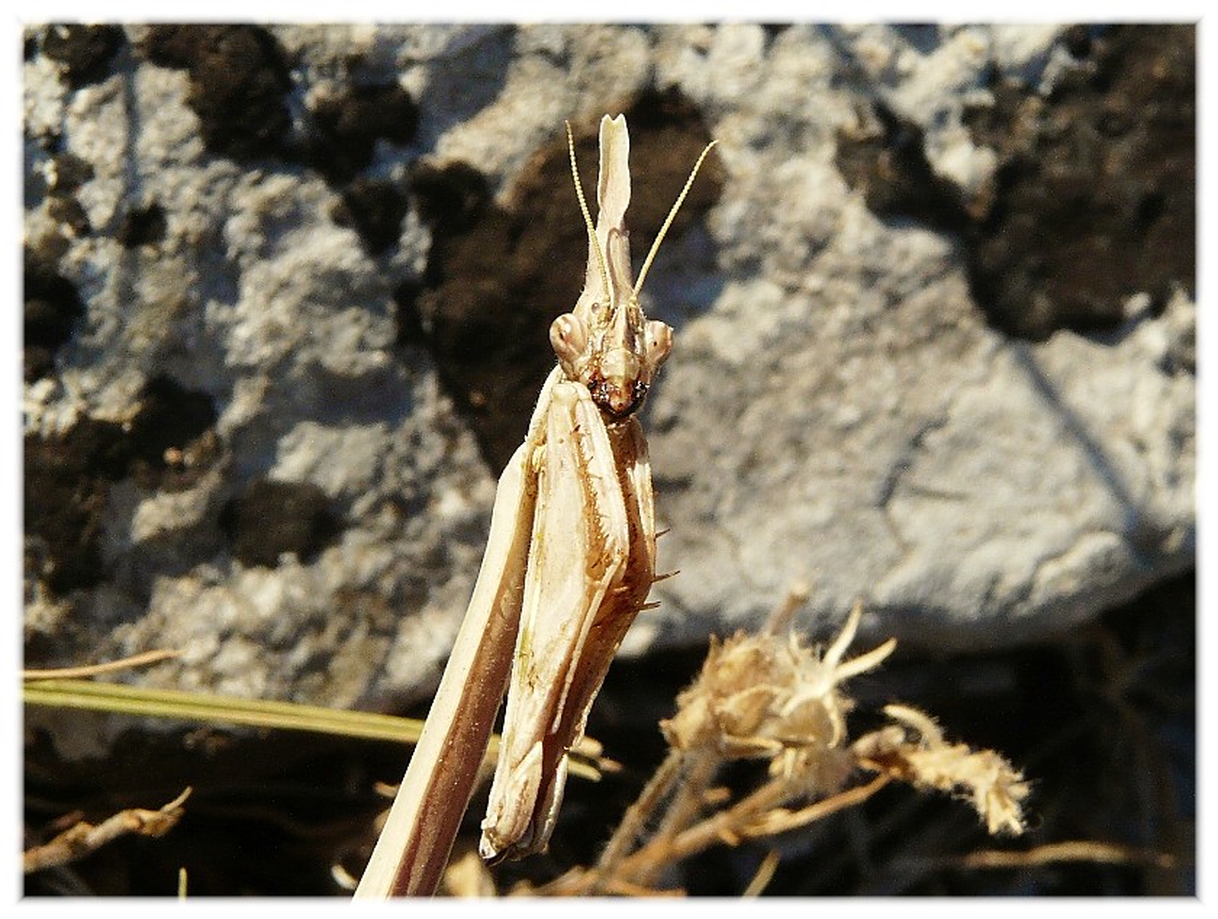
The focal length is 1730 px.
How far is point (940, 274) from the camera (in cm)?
11.9
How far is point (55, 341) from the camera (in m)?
0.107
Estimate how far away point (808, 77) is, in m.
0.116
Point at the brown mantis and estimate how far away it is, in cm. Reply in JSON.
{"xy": [547, 567], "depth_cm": 7.9}
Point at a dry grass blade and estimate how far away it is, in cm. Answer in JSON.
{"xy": [253, 713], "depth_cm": 10.5}
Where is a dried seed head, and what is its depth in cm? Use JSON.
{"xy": [769, 699], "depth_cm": 10.1}
